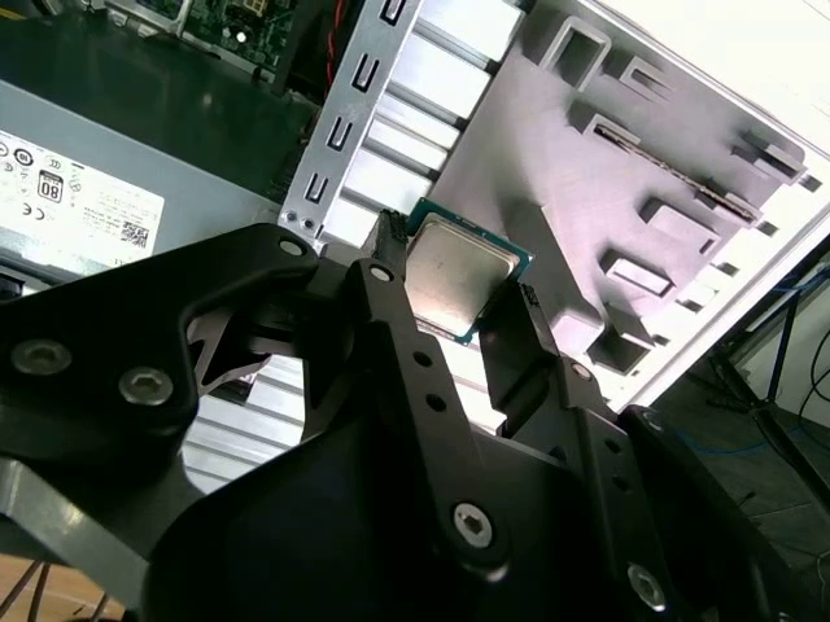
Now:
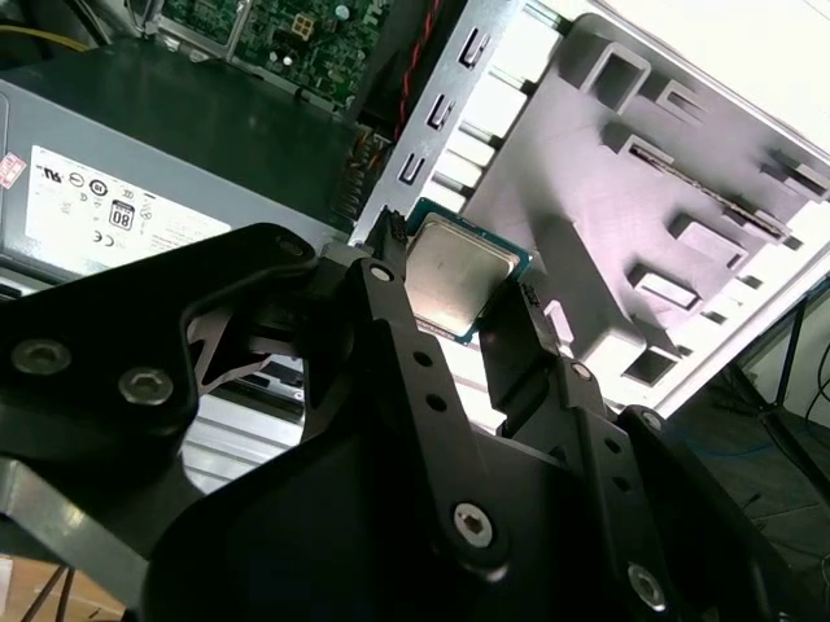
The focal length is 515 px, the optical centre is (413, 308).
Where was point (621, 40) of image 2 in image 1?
[581, 14]
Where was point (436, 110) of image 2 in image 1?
[360, 71]
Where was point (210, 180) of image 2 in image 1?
[140, 150]
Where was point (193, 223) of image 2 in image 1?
[126, 195]
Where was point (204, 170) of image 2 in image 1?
[132, 139]
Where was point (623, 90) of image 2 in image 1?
[584, 66]
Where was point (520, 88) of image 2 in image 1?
[484, 68]
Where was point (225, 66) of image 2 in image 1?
[177, 43]
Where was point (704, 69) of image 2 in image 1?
[670, 47]
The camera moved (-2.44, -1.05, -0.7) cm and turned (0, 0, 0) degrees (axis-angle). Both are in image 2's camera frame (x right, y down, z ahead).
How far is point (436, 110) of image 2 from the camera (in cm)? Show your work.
In image 1: (360, 71)
Lens distortion: small
Corrected for the turn = (360, 71) rotated by (0, 0, 0) degrees = (360, 71)
Parallax in x = 360 - 436 = -76 px
Pixels from centre = 360 - 413 = -53 px
Depth = (focal length * move right - pixels from centre * move ahead) / parallax = (515 * (-2.44) - (-53) * (-0.7)) / (-76) = (-1256.6 - 37.1) / (-76) = -1293.7 / (-76) = 17.0 cm
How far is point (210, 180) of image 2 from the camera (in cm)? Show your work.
In image 1: (140, 150)
Lens distortion: small
Corrected for the turn = (140, 150) rotated by (0, 0, 0) degrees = (140, 150)
Parallax in x = 140 - 210 = -70 px
Pixels from centre = 140 - 413 = -273 px
Depth = (focal length * move right - pixels from centre * move ahead) / parallax = (515 * (-2.44) - (-273) * (-0.7)) / (-70) = (-1256.6 - 191.1) / (-70) = -1447.7 / (-70) = 20.7 cm
